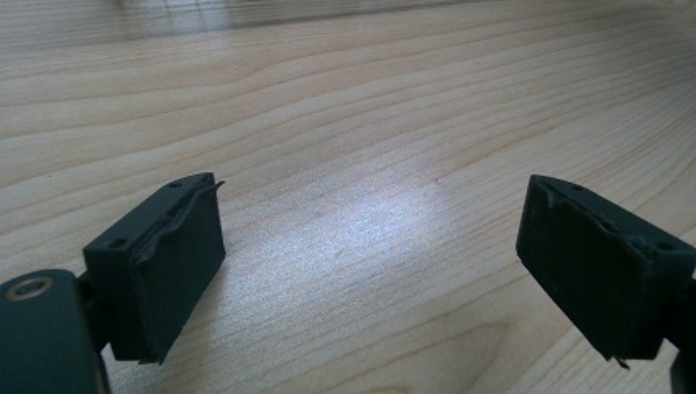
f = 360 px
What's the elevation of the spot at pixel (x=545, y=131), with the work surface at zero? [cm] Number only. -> 0.0
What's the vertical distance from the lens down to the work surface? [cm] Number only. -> 10.5
